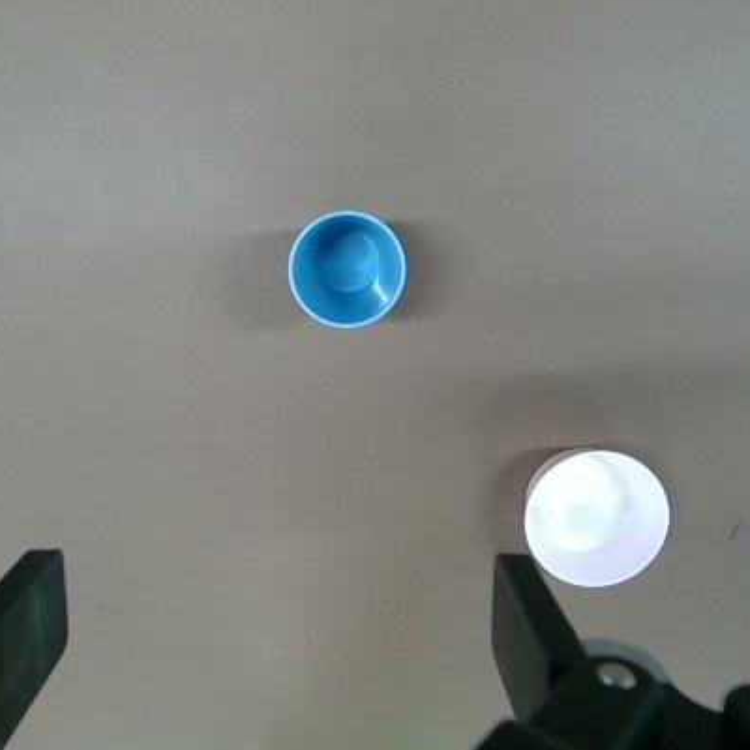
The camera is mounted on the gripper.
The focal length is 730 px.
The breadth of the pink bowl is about 121 millimetres.
